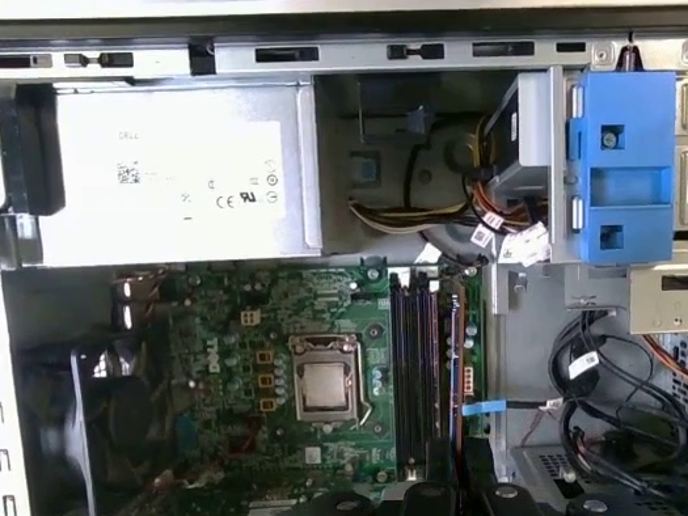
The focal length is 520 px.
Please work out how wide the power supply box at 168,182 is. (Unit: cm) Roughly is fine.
8cm.

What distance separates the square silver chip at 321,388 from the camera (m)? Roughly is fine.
0.39m.

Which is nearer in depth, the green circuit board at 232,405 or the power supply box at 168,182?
The power supply box.

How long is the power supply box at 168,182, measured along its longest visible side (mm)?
114mm.

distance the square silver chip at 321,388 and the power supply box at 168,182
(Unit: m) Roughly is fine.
0.20m.

